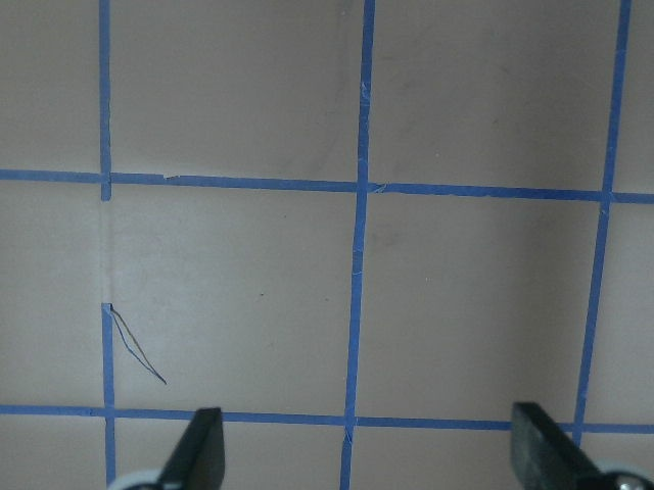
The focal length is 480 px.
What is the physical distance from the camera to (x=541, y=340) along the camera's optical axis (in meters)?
0.481

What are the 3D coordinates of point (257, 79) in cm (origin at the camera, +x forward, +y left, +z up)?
(44.4, 6.7, 15.5)

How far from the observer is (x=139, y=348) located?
1.570ft

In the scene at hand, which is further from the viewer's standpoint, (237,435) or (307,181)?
(237,435)

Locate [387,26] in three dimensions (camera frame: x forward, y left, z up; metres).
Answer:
(0.439, -0.054, 0.203)

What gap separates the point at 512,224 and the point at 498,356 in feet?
0.445

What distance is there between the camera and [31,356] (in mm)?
479

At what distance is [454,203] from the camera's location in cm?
46.1

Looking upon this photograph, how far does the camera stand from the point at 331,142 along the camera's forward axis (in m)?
0.453

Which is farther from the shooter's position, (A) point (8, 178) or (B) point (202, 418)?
(A) point (8, 178)

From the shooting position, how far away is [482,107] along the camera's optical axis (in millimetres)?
450

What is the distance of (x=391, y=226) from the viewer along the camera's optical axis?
464mm

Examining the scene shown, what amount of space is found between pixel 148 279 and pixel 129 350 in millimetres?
76

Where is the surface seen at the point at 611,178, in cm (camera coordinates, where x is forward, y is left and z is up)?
(46.0, -27.4, 6.5)

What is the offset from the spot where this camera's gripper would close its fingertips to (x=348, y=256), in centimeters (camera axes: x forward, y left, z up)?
(30.7, -0.8, 4.6)

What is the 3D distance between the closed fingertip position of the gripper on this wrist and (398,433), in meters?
0.365

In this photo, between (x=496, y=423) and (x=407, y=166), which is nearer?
(x=407, y=166)

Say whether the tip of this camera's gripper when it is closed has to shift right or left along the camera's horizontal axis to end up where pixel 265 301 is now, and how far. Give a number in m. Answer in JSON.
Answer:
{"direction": "left", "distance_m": 0.075}

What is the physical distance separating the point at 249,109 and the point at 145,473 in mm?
388

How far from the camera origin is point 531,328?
0.479m

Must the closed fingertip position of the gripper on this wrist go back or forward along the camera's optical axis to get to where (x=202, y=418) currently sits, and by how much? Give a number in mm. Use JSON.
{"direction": "back", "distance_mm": 22}

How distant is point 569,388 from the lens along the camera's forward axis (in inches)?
19.22

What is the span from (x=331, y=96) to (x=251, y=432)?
13.65 inches

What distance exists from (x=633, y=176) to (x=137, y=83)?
0.482 metres

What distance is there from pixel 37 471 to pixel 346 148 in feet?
1.523
